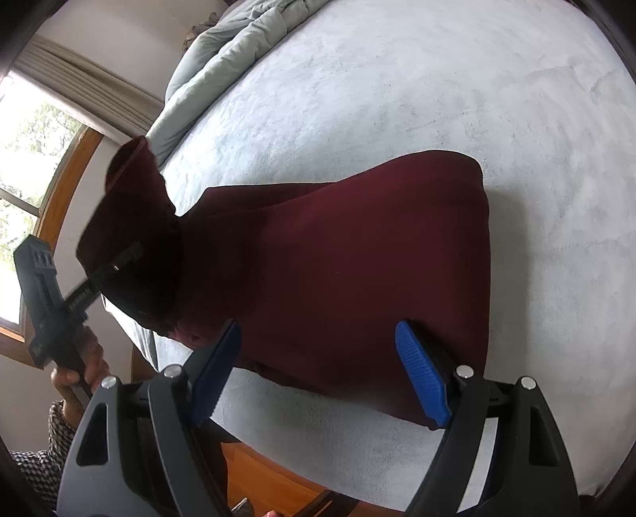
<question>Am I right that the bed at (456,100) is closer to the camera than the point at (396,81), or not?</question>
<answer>yes</answer>
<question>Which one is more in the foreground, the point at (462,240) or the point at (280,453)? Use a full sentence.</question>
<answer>Of the point at (280,453) and the point at (462,240), the one nearer the lens is the point at (462,240).</answer>
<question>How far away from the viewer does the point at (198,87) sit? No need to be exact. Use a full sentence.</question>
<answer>Seen from the camera, the point at (198,87) lies at a depth of 576 mm.</answer>
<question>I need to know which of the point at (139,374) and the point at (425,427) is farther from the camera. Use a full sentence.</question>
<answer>When the point at (139,374) and the point at (425,427) are compared by camera distance, the farther is the point at (139,374).</answer>
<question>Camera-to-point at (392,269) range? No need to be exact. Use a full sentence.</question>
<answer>The point at (392,269) has a depth from the camera of 141 mm.</answer>
